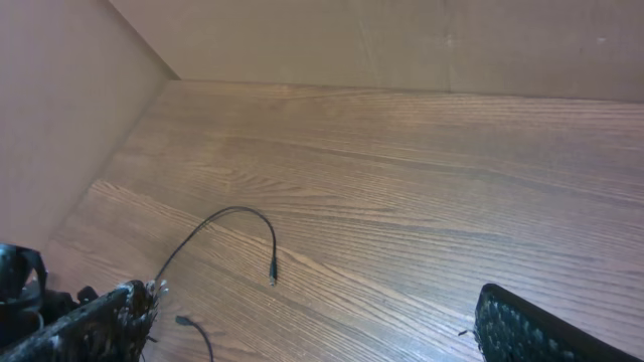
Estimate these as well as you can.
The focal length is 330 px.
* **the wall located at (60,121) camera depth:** 83.6 cm
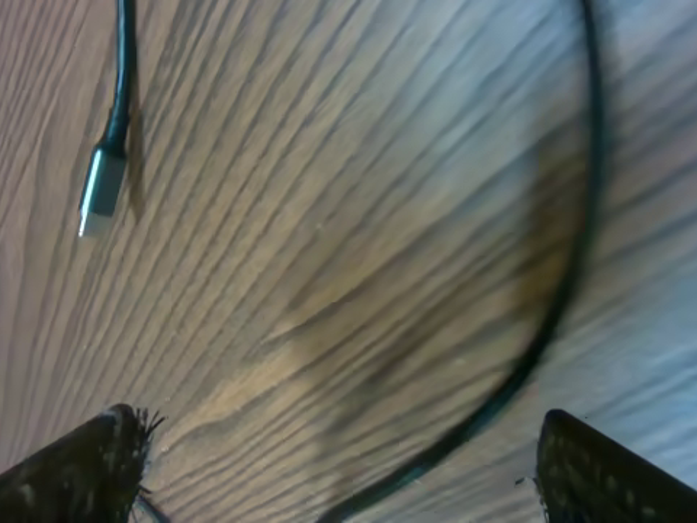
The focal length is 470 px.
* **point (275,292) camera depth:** 15.8 cm
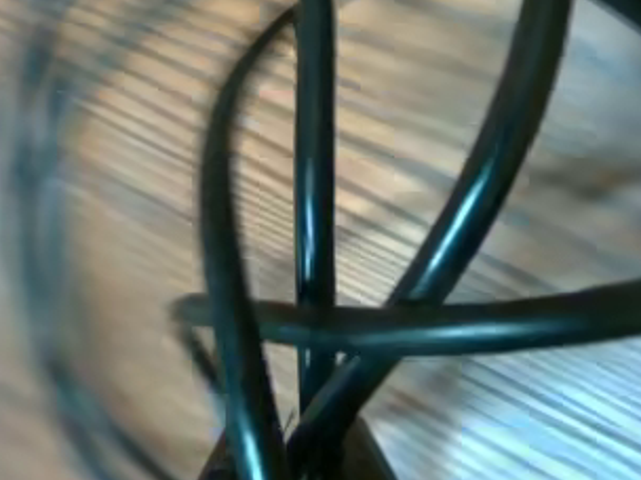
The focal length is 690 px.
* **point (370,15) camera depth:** 13.4 cm
